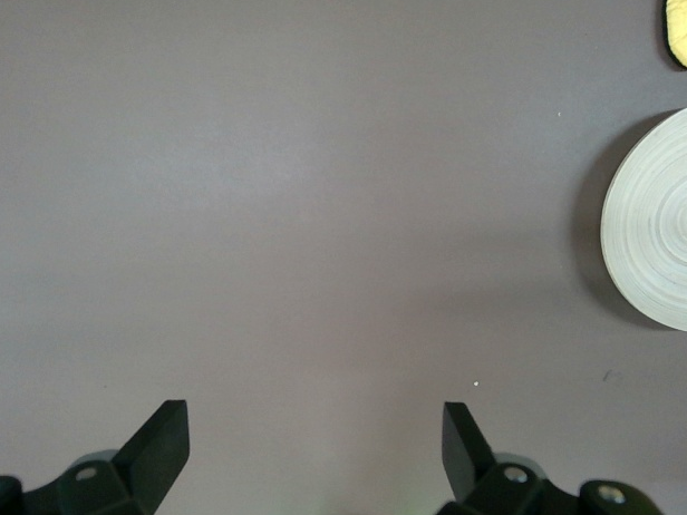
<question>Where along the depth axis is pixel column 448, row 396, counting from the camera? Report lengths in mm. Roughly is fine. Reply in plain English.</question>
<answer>Looks like 640 millimetres.</answer>
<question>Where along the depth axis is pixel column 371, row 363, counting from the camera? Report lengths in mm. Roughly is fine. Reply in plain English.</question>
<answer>Looks like 640 millimetres.</answer>
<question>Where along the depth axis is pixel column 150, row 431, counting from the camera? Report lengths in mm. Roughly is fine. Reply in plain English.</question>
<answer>Looks like 125 millimetres.</answer>
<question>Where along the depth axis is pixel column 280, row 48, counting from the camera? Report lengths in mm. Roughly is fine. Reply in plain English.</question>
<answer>Looks like 582 millimetres.</answer>
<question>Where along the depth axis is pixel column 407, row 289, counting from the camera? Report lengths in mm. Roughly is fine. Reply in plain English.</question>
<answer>Looks like 620 millimetres.</answer>
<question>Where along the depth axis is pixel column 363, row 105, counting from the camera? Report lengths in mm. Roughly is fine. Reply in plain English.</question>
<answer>Looks like 586 millimetres.</answer>
